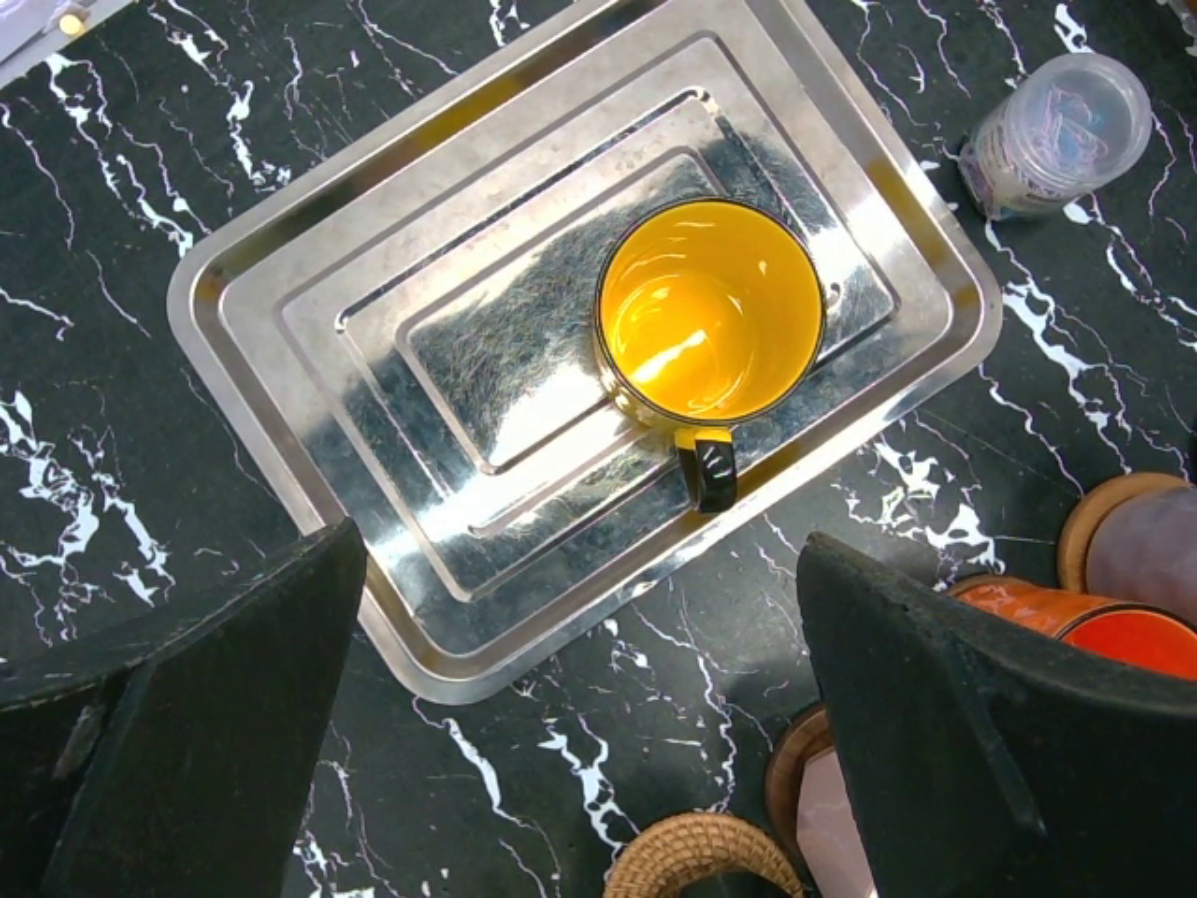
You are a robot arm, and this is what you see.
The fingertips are 211 mm off the tabletop.
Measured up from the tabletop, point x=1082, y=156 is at 49 mm.
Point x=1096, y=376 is 0 mm above the tabletop.
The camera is 361 mm above the tabletop.
